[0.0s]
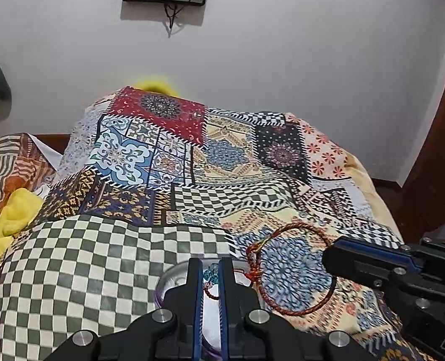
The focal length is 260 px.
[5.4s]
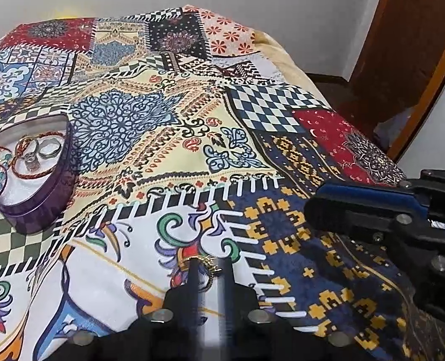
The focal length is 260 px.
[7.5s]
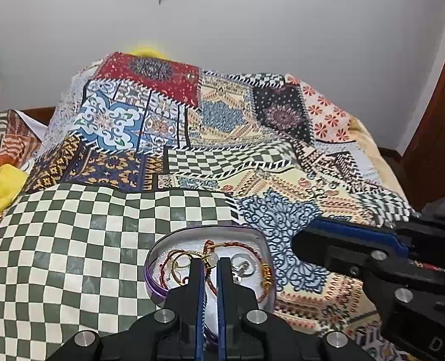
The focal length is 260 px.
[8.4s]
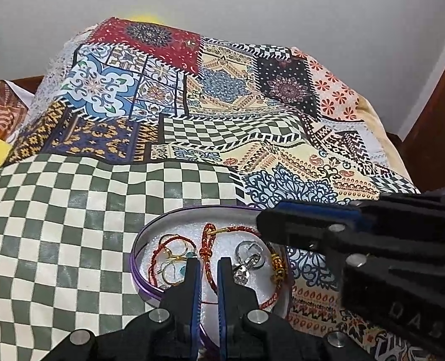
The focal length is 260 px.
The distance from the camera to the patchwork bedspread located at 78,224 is 16 cm.
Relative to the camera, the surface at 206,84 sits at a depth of 49 cm.
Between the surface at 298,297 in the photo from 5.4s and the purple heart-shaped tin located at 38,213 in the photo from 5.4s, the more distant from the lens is the purple heart-shaped tin located at 38,213 in the photo from 5.4s.
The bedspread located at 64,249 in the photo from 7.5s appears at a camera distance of 17 cm.
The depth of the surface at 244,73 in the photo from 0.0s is 133 cm.
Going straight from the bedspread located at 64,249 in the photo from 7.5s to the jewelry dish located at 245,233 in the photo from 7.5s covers 15 cm.
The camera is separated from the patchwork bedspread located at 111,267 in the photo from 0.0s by 23 cm.
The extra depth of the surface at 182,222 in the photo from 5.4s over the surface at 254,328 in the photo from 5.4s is 7 cm.
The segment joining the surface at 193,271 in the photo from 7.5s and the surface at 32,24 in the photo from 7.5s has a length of 150 cm.
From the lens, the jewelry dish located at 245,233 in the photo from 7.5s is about 21 cm away.
